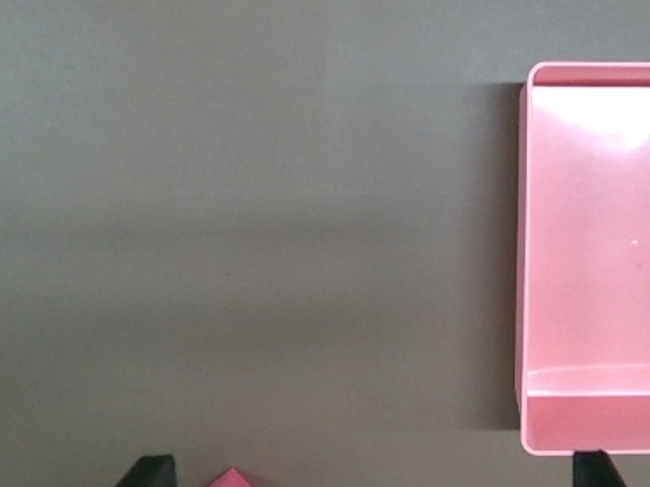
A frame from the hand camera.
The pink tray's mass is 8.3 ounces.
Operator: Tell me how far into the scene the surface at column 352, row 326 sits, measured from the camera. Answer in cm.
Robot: ~64.9 cm
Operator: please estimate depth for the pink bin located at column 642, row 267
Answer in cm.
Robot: ~59.8 cm
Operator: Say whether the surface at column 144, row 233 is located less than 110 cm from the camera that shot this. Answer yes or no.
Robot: yes
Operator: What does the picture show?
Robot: An empty pink tray sits on a plain grey surface, with a pinkish-red object partly visible between two dark gripper tips at the bottom edge.
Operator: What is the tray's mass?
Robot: 8.3 ounces
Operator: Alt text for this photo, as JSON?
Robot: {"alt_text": "Wrist camera view of a grey surface with a pink tray at the right and dark gripper tips at the bottom edge"}
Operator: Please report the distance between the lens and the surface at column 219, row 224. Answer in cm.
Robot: ~65.1 cm
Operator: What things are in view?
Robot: Pink tray, pinkish-red object, dark gripper tips, grey surface
